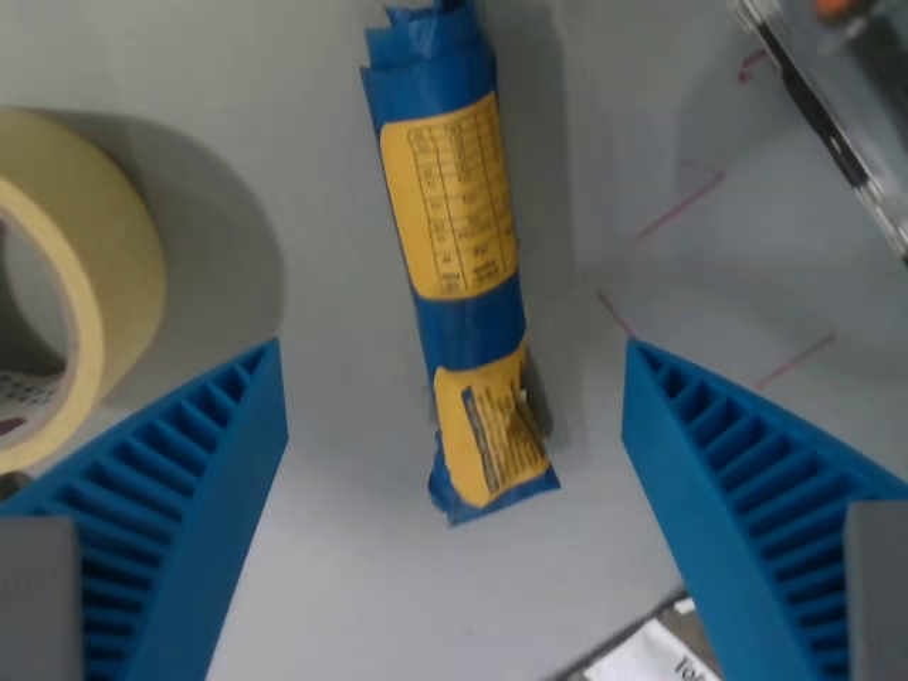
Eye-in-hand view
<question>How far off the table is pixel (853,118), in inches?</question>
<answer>0.7 in</answer>
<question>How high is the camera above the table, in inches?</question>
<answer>10.0 in</answer>
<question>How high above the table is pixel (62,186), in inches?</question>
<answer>1.2 in</answer>
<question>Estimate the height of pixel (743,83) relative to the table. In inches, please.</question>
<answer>0.0 in</answer>
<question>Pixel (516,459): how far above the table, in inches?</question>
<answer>1.1 in</answer>
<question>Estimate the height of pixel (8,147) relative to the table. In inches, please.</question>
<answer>1.2 in</answer>
